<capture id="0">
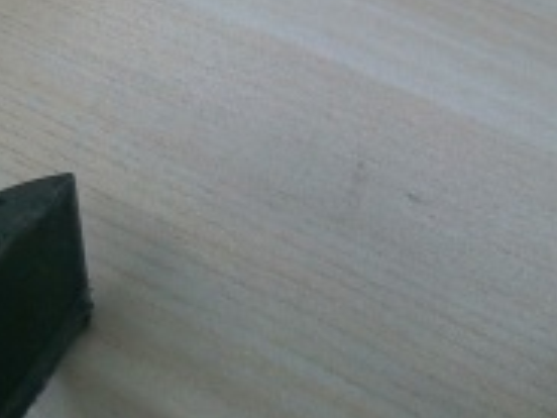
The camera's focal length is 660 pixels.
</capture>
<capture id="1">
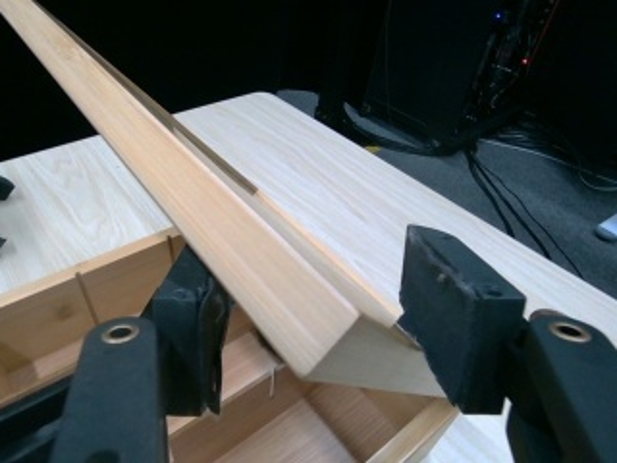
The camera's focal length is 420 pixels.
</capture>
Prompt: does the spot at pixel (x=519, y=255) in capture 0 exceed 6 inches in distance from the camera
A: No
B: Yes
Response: A

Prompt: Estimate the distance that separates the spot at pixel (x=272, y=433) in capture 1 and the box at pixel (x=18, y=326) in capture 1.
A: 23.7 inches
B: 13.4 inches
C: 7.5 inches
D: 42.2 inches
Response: C

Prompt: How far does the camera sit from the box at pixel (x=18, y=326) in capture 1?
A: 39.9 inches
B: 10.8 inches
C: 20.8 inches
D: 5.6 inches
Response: B

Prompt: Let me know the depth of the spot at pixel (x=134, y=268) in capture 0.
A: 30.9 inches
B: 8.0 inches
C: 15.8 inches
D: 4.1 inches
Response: D

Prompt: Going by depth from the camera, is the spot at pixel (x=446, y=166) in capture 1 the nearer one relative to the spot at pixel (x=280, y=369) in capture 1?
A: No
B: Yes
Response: A

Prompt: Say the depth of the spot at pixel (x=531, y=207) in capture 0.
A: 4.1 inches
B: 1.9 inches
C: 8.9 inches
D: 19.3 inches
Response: A

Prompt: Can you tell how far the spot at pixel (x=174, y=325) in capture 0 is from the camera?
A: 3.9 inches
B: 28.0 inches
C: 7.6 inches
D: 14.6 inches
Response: A

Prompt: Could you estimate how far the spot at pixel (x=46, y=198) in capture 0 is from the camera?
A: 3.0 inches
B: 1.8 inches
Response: A

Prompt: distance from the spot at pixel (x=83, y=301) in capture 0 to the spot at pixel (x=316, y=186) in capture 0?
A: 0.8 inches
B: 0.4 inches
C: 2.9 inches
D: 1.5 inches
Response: D

